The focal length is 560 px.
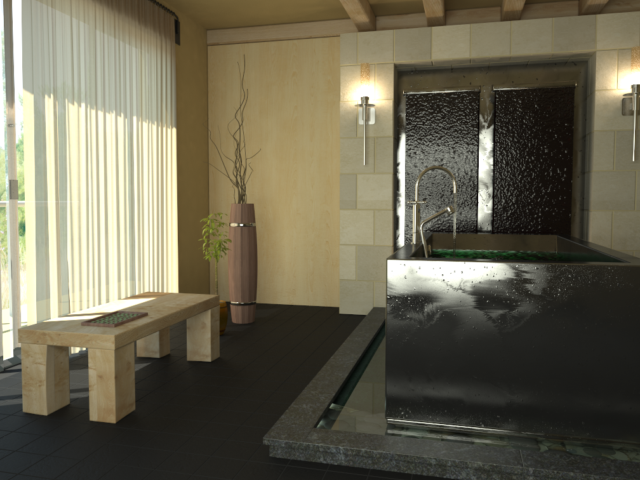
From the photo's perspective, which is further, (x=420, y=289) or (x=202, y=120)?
(x=202, y=120)

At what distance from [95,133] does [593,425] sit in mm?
3357

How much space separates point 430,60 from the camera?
4.63 meters

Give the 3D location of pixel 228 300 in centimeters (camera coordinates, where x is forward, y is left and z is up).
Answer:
(558, 91, -59)

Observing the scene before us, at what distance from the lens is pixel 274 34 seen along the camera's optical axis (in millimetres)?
5273

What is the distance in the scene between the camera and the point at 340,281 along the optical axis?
4948mm

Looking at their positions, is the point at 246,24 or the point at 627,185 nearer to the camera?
the point at 627,185

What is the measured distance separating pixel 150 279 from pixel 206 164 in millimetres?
1479

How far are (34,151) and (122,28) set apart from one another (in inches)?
51.2

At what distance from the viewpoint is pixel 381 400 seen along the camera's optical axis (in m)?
2.79

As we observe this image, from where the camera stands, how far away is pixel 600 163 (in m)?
4.37

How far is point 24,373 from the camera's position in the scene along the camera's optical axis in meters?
2.64

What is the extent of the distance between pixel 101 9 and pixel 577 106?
3753mm

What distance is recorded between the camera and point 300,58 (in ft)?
17.2

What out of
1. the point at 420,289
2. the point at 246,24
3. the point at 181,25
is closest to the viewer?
the point at 420,289

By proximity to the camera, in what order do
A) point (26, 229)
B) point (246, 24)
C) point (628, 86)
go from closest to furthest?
point (26, 229) → point (628, 86) → point (246, 24)

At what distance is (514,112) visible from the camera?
14.8ft

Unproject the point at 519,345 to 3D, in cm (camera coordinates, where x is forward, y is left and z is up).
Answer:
(232, -82, -43)

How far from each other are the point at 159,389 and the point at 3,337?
112 cm

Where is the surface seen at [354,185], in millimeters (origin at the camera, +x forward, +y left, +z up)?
(4859, -299, 469)

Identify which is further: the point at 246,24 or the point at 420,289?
the point at 246,24

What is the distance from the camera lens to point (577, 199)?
4.71 meters

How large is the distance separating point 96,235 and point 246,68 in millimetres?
2401
